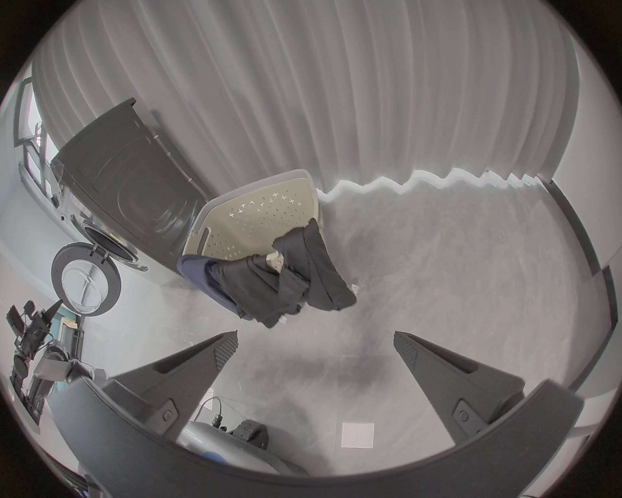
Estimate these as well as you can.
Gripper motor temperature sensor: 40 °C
Operator: between the spot at (178, 162) and the black garment at pixel (291, 275) which is further from camera
Robot: the spot at (178, 162)
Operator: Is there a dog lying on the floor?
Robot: No, there is not.
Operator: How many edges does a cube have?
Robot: A cube has twelve edges.
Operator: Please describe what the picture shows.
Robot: A fisheye view from above a gripper shows a light-coloured basket with dark clothing draped over its edge, standing on a grey floor beside a dark appliance and a pale curtain.
Operator: If I'm looking through this camera, how far away is the basket at pixel (258, 214)? Give it in inches. Round it.
Robot: about 22 inches
Operator: How far are the basket at pixel (258, 214) and the black garment at pixel (291, 275) from each other? Give it in inches. Round it.
Robot: about 13 inches
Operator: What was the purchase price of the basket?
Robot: The photo cannot tell.
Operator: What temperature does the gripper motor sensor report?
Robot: 40 °C.
